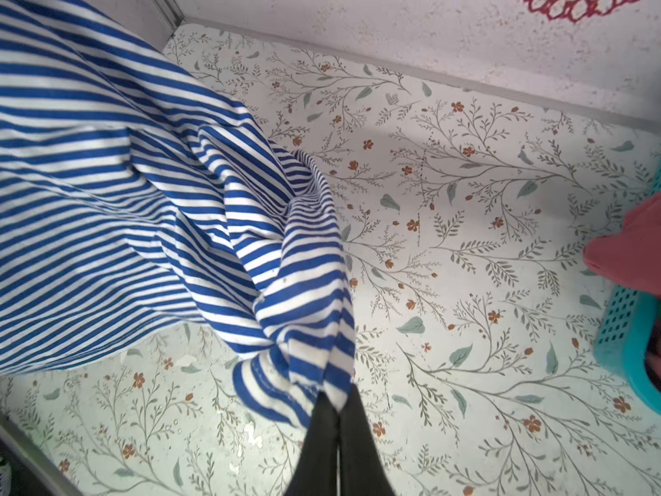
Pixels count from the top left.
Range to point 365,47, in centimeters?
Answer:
approximately 48.7 cm
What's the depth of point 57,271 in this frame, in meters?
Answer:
approximately 0.174 m
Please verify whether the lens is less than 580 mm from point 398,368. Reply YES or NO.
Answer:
YES
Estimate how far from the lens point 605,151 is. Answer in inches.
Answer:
approximately 13.9 in
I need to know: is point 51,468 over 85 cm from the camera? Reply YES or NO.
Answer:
NO
